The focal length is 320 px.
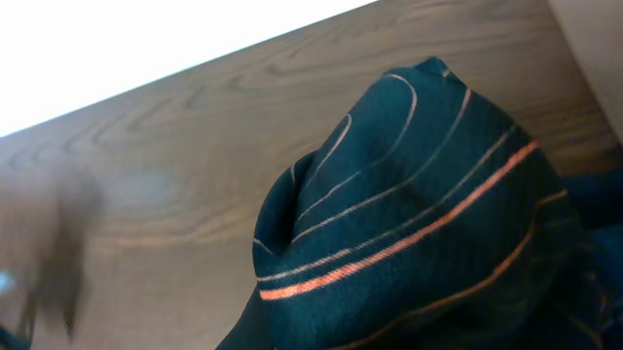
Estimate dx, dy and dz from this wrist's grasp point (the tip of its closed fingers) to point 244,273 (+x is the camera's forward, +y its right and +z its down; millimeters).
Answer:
(305, -81, 93)

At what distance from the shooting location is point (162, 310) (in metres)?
0.426

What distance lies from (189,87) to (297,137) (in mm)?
277

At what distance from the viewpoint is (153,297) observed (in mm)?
441

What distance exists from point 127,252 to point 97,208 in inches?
5.15

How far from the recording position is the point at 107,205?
555mm

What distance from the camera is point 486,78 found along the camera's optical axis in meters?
0.377

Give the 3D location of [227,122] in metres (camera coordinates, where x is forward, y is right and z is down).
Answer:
(0.518, -0.133, -0.084)

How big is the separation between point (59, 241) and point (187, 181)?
28.9cm

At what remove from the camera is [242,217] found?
0.435 metres

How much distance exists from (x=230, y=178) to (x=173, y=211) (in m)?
0.108

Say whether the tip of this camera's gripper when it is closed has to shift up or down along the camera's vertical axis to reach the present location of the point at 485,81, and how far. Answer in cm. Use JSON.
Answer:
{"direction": "up", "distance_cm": 14.6}

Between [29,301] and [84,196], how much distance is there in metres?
0.192

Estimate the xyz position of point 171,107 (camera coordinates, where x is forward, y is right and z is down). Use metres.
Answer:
(0.591, -0.257, -0.124)

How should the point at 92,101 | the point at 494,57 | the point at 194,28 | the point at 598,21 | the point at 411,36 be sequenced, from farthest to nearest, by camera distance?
the point at 92,101, the point at 194,28, the point at 411,36, the point at 494,57, the point at 598,21

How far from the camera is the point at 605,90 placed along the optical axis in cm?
30.9

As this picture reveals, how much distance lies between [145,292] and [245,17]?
453mm

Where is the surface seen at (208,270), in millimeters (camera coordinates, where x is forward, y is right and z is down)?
(422, -134, 131)

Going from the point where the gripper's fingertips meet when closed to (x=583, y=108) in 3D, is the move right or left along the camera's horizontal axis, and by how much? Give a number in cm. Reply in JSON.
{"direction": "right", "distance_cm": 28.6}

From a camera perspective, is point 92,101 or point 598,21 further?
point 92,101

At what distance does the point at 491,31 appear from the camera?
39.8 centimetres

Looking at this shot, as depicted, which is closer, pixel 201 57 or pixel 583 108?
pixel 583 108

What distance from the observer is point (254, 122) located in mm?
494

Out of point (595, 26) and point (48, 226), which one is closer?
point (595, 26)

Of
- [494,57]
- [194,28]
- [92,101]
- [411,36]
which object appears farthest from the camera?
[92,101]

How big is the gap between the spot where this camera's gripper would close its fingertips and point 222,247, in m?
0.360

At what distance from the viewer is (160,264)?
1.504ft
